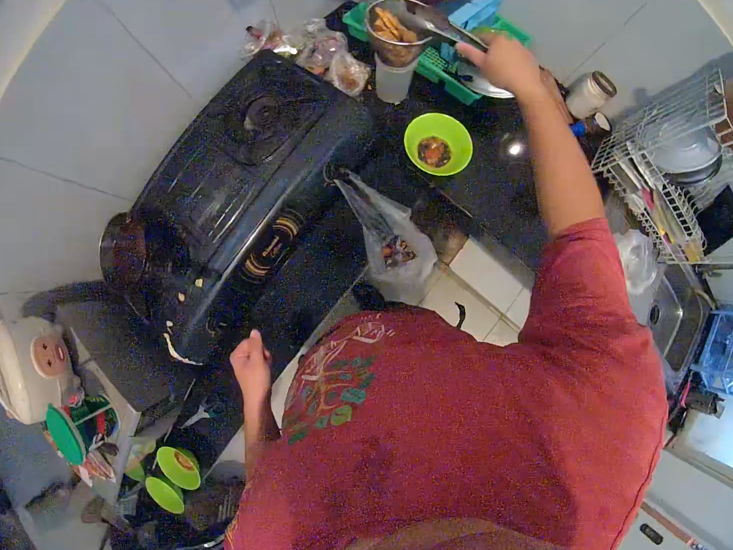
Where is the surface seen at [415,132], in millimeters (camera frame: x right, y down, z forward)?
(111, -332, 658)

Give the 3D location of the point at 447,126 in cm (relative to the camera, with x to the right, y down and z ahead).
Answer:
(18.8, -35.1, 64.9)

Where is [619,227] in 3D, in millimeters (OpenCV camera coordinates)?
(717, -133, 648)

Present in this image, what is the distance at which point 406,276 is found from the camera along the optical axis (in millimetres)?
727

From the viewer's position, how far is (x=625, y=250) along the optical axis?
60.1cm

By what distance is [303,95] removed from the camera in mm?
608

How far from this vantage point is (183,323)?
1.892 ft

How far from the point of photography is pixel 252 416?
17.48 inches

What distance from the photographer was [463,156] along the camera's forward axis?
65.6 cm

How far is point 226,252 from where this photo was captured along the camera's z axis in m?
0.580

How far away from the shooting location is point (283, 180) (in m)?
0.595

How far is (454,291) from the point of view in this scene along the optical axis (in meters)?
1.544
